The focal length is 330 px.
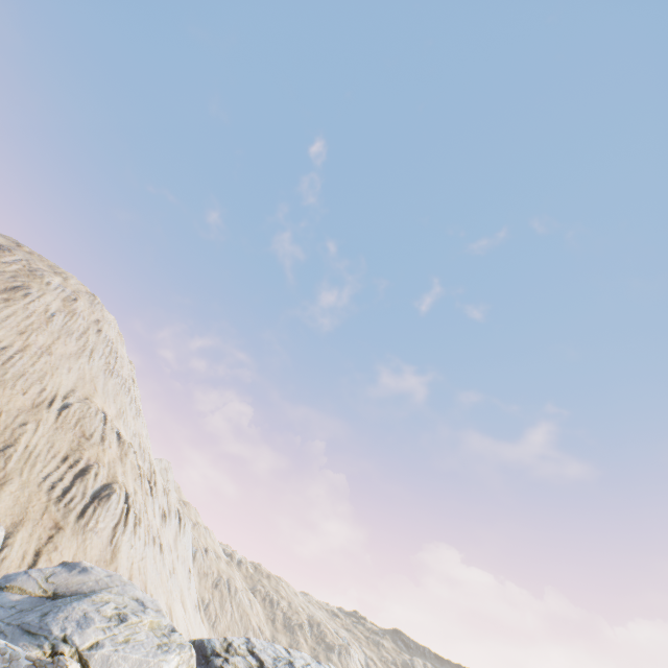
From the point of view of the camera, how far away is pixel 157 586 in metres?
41.1

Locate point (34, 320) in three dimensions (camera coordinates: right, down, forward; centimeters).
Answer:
(-4616, -201, 5156)

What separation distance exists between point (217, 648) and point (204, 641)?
90 cm

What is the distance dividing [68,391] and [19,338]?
9.67 meters

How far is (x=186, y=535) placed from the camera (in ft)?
234

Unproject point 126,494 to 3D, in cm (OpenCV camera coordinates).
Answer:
(-2650, 2049, 4272)

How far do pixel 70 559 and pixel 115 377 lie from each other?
44972mm

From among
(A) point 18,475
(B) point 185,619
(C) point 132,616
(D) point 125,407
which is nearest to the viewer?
(C) point 132,616

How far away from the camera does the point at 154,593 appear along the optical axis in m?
38.9

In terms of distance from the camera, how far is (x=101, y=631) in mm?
13367

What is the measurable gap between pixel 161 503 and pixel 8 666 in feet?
207

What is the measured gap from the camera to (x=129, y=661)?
12.9 meters

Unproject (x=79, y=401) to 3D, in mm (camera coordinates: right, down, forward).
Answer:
(-38308, 10147, 50344)

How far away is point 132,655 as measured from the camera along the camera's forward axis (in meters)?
13.1

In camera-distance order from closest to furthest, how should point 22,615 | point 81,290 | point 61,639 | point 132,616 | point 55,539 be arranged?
point 61,639
point 22,615
point 132,616
point 55,539
point 81,290

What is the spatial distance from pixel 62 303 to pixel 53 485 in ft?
134

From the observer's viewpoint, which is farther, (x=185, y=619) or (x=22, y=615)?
(x=185, y=619)

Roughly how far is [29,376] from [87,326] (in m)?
25.2

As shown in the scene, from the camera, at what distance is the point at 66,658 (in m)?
11.1

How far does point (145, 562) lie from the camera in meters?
40.1

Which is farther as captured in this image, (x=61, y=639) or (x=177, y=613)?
(x=177, y=613)

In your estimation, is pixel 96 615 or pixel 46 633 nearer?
pixel 46 633

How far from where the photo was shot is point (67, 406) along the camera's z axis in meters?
46.6
